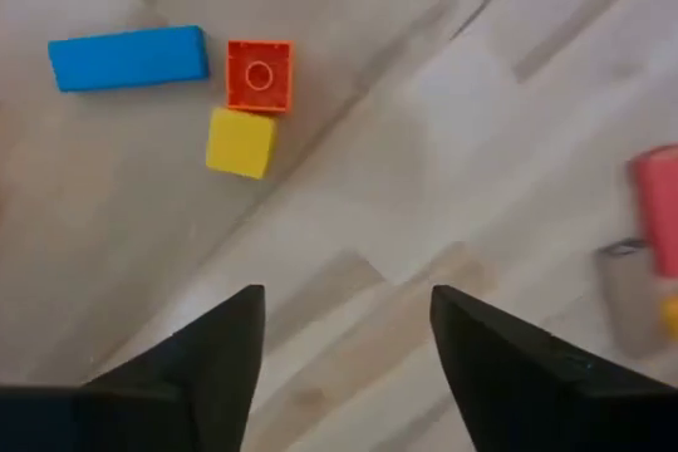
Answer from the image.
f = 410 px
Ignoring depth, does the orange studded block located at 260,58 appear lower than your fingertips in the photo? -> no
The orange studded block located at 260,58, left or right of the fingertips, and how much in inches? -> 1.4 inches to the left
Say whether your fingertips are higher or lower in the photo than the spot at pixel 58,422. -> higher
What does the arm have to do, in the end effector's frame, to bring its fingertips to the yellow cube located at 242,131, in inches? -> 1.7 inches to the left; 1.3 inches up; 4.1 inches forward
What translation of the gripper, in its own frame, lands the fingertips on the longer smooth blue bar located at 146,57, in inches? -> 3.6 inches to the left; 2.7 inches up; 4.7 inches forward
